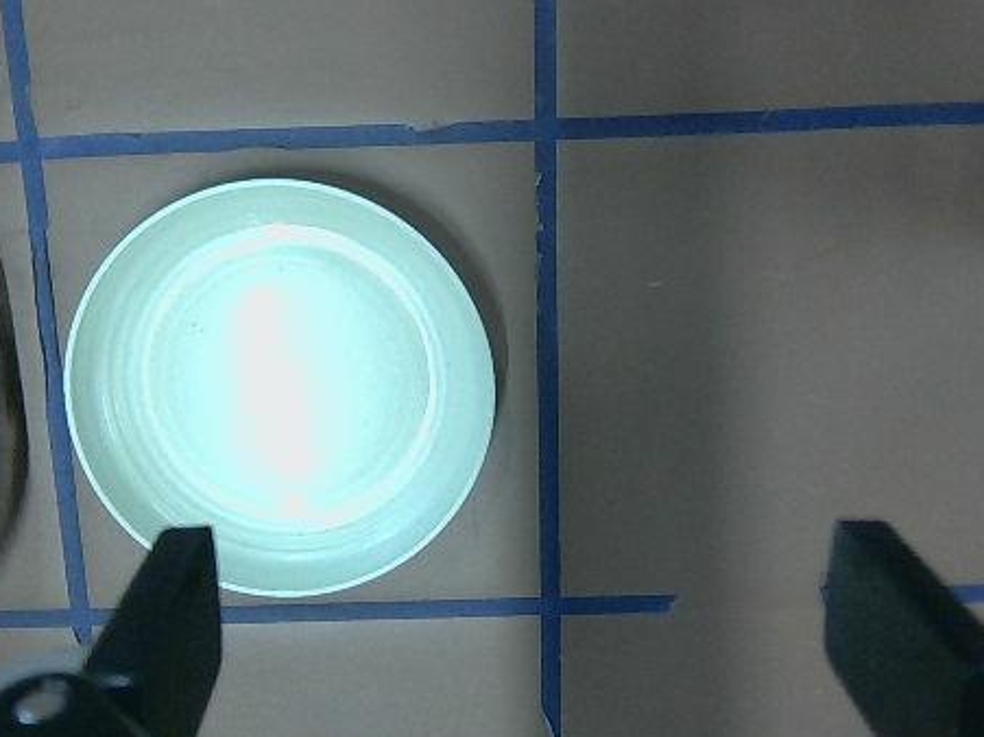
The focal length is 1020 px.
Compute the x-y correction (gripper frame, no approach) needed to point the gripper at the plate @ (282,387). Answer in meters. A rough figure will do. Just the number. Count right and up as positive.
[-0.10, -0.07]
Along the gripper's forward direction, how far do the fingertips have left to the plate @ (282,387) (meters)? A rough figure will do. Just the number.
0.32
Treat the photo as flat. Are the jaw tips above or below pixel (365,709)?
above
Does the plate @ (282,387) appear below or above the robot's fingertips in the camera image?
above
